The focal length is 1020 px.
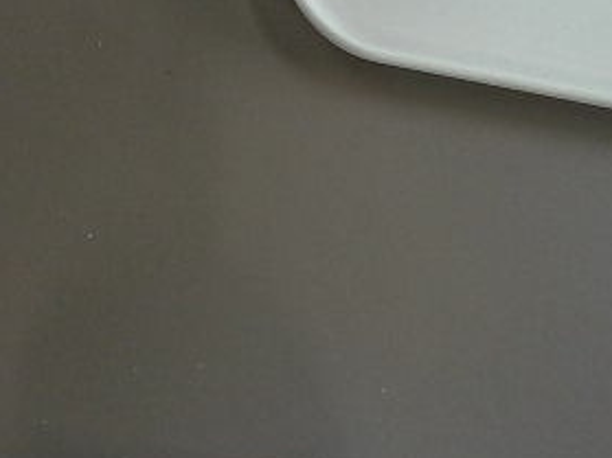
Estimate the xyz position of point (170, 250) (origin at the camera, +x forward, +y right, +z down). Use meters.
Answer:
(0.280, -0.037, 0.006)

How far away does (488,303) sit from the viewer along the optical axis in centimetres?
29.5

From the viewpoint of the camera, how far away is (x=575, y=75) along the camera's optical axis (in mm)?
304

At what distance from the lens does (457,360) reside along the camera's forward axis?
0.957ft

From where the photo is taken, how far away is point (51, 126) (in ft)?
0.911

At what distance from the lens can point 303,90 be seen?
0.291 m

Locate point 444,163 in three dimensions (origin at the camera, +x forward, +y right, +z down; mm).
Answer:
(296, 40, -19)

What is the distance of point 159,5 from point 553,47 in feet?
0.389

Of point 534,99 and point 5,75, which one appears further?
point 534,99

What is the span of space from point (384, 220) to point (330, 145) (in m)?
0.026

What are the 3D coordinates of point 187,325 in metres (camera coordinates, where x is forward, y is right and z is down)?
(0.279, -0.032, 0.026)

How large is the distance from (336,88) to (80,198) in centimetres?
7.8

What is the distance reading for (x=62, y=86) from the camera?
279mm

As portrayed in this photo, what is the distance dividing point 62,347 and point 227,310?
1.74 inches

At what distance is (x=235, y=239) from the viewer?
0.284 meters

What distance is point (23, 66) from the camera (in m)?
0.278

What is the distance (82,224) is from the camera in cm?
27.7

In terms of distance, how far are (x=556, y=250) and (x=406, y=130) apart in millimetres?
56

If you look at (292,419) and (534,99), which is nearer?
(292,419)

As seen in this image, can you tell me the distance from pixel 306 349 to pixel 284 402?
0.015 m

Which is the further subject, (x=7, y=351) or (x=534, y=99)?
(x=534, y=99)
